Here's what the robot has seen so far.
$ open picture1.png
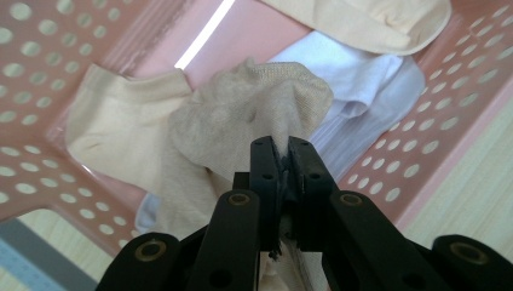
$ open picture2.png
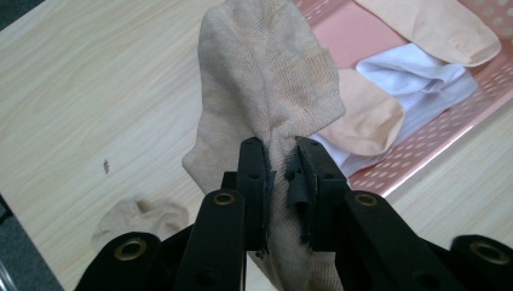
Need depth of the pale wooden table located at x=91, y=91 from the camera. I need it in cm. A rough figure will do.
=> The pale wooden table located at x=91, y=91 has a depth from the camera of 31cm.
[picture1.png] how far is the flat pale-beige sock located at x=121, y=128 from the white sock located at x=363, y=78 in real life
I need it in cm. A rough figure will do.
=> The direct distance between the white sock located at x=363, y=78 and the flat pale-beige sock located at x=121, y=128 works out to 17cm.
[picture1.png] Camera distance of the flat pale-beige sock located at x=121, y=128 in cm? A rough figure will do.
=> Relative to the camera, the flat pale-beige sock located at x=121, y=128 sits at a depth of 19cm.
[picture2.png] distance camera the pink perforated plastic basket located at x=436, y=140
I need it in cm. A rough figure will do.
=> The camera depth at the pink perforated plastic basket located at x=436, y=140 is 23cm.
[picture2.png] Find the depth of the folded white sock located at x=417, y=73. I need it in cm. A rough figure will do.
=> Looking through the camera, the folded white sock located at x=417, y=73 is about 27cm away.
